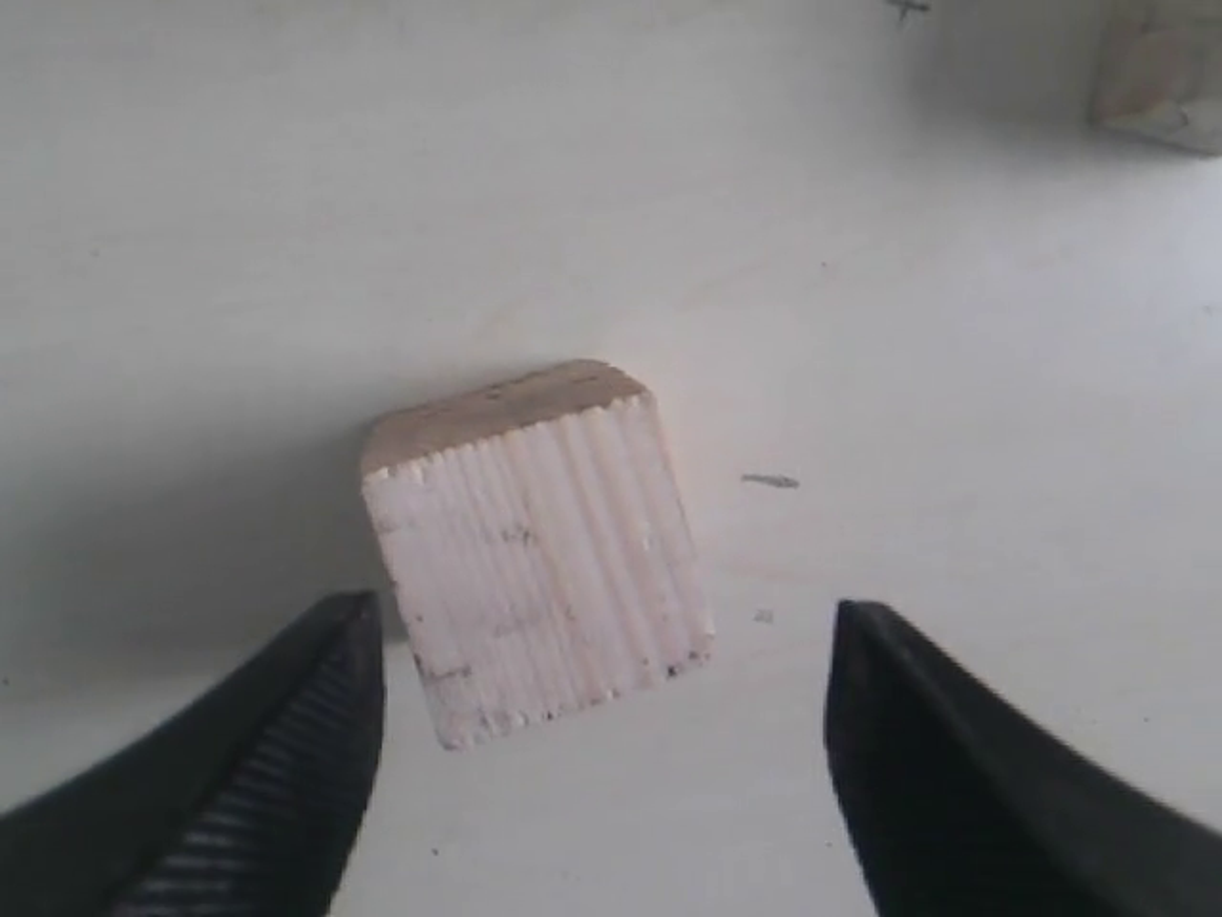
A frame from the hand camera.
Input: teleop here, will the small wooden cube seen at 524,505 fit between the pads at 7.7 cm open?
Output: Yes.
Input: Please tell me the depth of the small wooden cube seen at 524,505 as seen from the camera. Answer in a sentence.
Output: The small wooden cube seen at 524,505 sits about 14.9 cm away.
